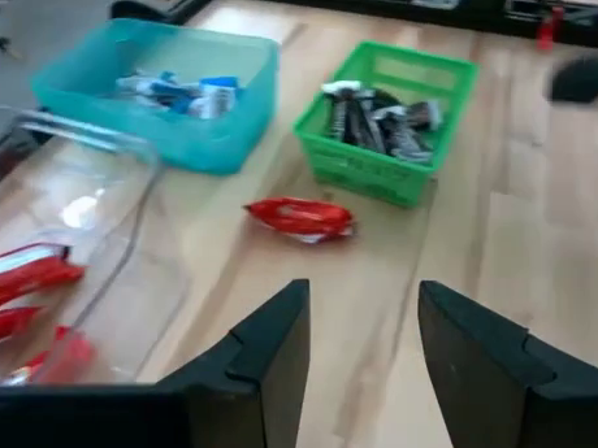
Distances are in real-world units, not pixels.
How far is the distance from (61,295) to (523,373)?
12.33 inches

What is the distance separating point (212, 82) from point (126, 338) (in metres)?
0.235

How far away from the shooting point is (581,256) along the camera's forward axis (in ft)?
0.961

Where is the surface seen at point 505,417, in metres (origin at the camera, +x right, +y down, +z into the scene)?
(0.032, 0.030, 0.063)

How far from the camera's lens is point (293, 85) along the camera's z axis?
0.454 meters

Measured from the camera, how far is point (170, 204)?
13.87 inches

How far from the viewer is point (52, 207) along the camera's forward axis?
0.358 metres

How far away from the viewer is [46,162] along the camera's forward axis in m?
0.394

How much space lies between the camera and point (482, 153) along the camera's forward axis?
0.368 meters

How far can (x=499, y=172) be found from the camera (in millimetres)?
352

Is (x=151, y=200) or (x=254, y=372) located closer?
(x=254, y=372)

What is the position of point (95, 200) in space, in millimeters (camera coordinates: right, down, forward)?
(-168, -19, 359)

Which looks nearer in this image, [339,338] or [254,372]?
[254,372]

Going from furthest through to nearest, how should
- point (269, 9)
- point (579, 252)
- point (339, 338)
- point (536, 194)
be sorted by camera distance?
1. point (269, 9)
2. point (536, 194)
3. point (579, 252)
4. point (339, 338)

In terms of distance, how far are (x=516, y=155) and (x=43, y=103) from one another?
16.09 inches

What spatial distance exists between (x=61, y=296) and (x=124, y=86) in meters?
0.229

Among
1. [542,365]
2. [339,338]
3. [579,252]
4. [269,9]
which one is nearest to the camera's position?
[542,365]

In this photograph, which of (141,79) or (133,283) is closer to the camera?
(133,283)

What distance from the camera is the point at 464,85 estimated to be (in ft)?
1.147

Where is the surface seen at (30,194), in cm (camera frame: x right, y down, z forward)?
(-22.6, -2.5, 36.9)

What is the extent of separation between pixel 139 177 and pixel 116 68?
13.9 centimetres

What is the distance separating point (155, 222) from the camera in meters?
0.341

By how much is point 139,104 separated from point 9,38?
8.839 ft
